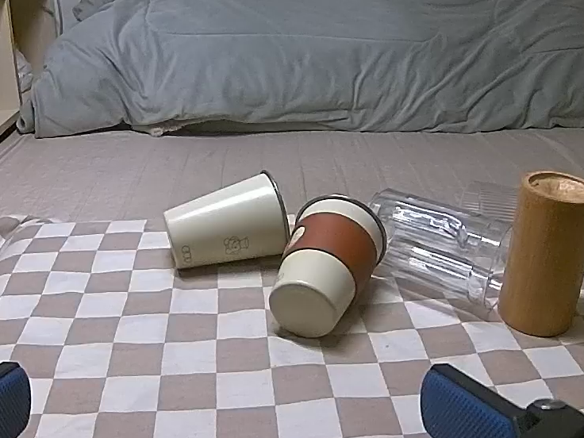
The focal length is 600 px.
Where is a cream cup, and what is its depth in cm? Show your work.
Location: (224, 218)
Opposite edges: (168, 238), (287, 210)
Size in the image = sqrt((287 - 168)**2 + (238 - 210)**2) = 122 px
Real size ~ 11.0 cm
Distance from the camera = focal length * real size / size in the image = 600 * 11.0 / 122 = 54.1 cm
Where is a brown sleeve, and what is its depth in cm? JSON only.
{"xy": [336, 236], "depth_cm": 46.8}
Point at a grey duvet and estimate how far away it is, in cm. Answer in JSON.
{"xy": [387, 47], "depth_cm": 117.4}
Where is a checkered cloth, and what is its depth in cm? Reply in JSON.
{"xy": [164, 365], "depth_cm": 43.6}
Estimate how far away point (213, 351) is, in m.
0.450
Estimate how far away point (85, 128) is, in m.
1.151
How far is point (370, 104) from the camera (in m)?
1.167
